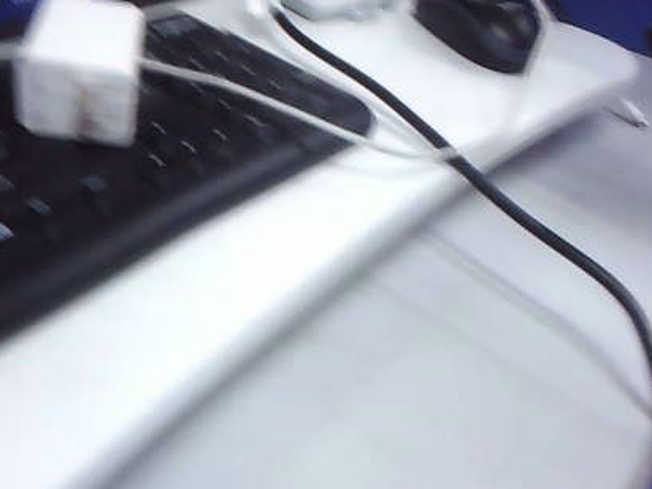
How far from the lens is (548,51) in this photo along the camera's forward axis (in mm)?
545

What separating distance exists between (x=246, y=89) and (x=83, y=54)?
0.095m

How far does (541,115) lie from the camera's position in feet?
1.501

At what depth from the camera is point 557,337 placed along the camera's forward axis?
1.189ft

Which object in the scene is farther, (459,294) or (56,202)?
(459,294)

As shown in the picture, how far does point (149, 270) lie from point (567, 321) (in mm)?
216

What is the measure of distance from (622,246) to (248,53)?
0.248 meters

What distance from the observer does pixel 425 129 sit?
399 mm

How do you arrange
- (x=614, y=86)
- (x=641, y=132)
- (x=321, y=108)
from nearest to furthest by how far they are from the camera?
(x=321, y=108) → (x=614, y=86) → (x=641, y=132)

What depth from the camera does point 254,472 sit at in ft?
0.863

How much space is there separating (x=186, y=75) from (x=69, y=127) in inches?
3.36

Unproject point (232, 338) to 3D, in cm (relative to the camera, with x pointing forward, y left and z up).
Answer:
(25.7, 3.4, -3.4)

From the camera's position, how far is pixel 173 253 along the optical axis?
28.1cm

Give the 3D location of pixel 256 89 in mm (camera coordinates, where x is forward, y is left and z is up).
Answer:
(372, 36, 80)

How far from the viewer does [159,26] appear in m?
0.417

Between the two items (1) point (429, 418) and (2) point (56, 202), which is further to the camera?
(1) point (429, 418)

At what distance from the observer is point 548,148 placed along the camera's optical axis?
1.754ft

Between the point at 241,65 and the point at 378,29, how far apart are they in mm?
171

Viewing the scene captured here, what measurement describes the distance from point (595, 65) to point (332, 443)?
38.2 cm

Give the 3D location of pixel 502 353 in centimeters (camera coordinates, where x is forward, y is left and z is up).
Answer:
(34.5, -8.3, -5.2)

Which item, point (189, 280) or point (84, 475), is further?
point (189, 280)

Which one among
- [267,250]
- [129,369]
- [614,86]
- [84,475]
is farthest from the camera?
[614,86]

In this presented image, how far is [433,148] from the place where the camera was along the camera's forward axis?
40.0 cm
